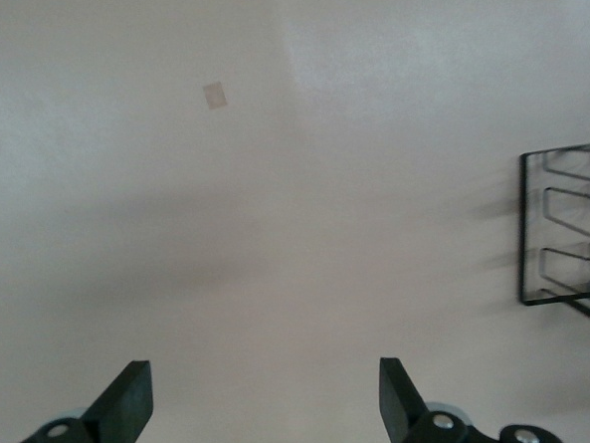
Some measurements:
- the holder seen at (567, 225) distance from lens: 551 millimeters
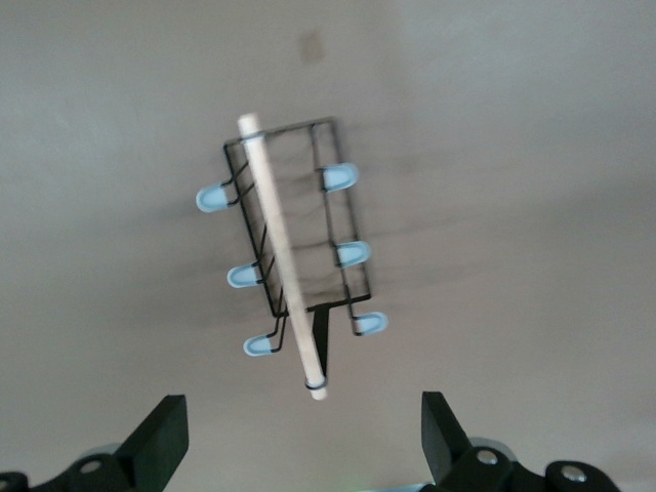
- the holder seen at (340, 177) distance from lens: 328 millimeters
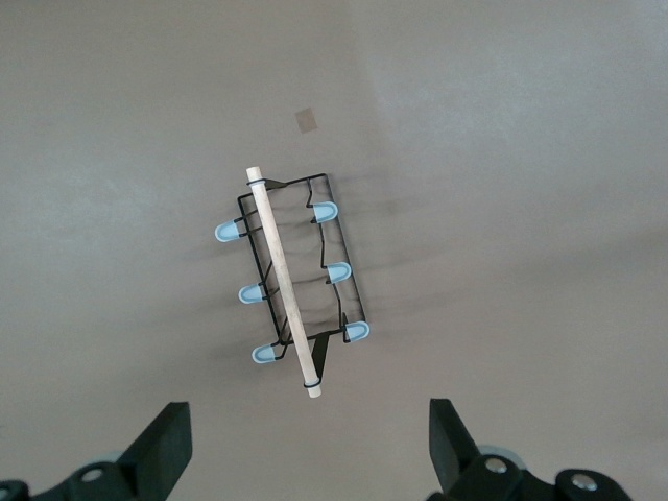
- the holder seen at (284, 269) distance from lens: 402 millimeters
